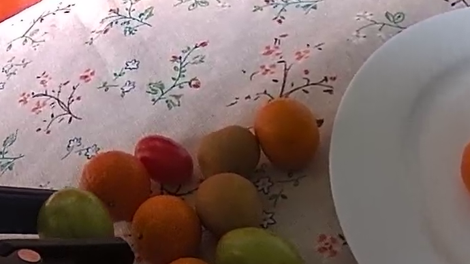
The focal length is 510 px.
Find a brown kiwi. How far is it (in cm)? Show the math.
Location: (227, 200)
Edge pixels: (196, 210), (258, 194)
Apparent size = √((258 − 196)² + (210 − 194)²) = 64 px
True size ≈ 2.5 cm
Distance = focal length × true size / apparent size = 510 × 2.5 / 64 = 19.9 cm
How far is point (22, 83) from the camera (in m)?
0.298
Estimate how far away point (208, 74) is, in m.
0.273
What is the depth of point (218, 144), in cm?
21.6
